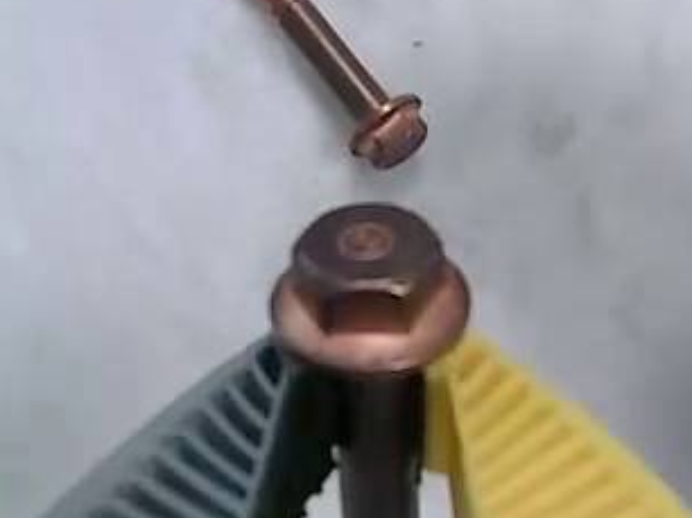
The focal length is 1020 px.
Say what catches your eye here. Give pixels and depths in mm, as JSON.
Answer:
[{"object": "bolt", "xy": [372, 286], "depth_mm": 99}]

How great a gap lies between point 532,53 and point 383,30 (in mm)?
37

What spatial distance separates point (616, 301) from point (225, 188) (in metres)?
0.10

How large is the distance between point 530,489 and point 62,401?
0.19 metres

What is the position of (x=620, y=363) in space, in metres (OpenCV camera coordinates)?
(0.063, 0.024, 0.232)

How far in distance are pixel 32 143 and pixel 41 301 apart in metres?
0.04

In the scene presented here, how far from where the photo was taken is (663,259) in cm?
23.0

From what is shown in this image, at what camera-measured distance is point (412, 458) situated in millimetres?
117

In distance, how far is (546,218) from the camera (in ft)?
0.78

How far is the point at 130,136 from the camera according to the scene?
25.9 cm

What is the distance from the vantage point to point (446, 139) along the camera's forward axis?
0.792 ft

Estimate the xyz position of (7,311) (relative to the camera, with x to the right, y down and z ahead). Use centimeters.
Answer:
(-8.4, 1.3, 26.4)

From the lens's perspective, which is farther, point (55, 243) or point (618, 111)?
point (55, 243)

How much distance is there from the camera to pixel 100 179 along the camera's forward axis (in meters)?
0.26

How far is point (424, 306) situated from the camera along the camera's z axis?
0.333ft

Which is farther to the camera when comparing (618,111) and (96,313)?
(96,313)

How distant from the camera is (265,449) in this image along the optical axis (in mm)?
104
